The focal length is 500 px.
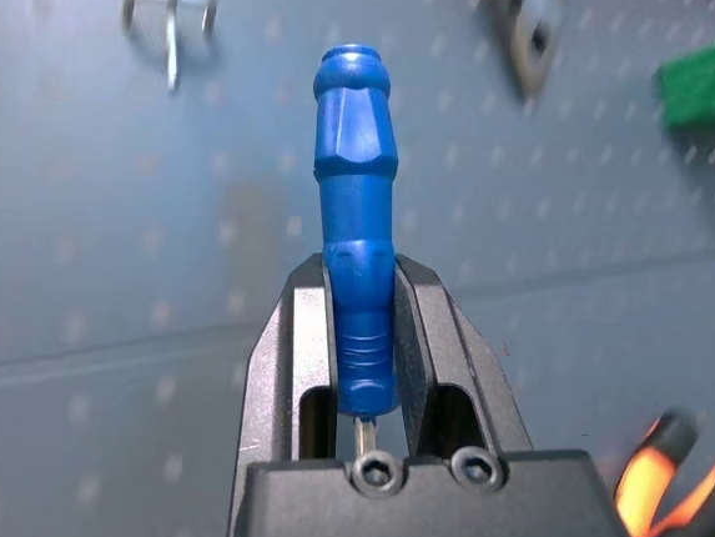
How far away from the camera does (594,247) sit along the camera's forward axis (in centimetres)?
25.3

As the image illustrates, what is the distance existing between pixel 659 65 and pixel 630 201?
0.297 ft

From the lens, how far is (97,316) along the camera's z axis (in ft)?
0.504

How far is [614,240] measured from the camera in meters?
0.261

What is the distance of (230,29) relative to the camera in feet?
0.577

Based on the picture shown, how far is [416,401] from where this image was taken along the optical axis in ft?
0.448

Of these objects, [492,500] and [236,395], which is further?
[236,395]

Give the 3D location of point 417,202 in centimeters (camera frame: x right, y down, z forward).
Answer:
(2.5, -2.8, 20.8)

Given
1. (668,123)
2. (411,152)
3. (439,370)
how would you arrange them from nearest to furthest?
(439,370)
(411,152)
(668,123)

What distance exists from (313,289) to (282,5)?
0.370 ft

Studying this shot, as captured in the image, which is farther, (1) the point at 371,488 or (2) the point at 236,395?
(2) the point at 236,395

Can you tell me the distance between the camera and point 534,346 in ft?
0.749

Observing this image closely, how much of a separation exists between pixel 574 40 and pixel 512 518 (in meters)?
0.254

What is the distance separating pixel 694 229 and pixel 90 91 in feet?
1.059

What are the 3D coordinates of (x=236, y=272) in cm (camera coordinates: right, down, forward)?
(-4.3, 0.1, 17.2)

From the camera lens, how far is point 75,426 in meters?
0.149

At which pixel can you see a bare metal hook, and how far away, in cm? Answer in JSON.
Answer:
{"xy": [174, 13], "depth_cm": 16.7}

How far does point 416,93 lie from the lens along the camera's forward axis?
21.1 centimetres
